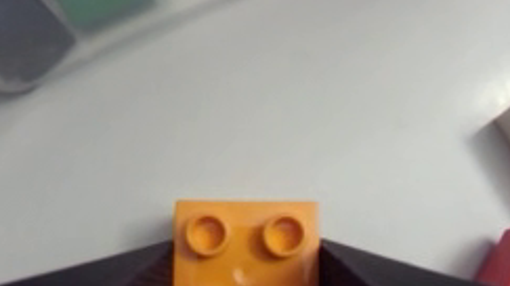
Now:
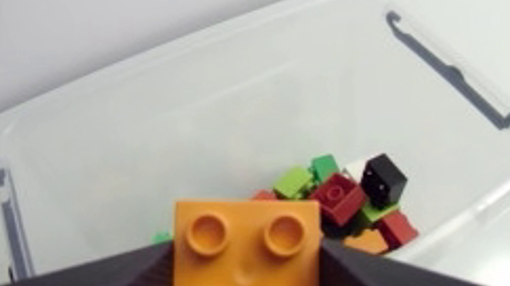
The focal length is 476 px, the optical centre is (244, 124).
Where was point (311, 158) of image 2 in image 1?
out of view
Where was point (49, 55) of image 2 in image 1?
out of view
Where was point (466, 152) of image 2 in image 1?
out of view
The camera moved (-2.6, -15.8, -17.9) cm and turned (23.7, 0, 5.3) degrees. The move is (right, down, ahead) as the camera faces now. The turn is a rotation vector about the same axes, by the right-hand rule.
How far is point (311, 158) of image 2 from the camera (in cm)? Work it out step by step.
Same point in image 1: out of view, so can't triangulate
Estimated depth ~ 41.0 cm
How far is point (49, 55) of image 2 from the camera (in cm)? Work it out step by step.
Same point in image 1: out of view, so can't triangulate
Estimated depth ~ 53.1 cm
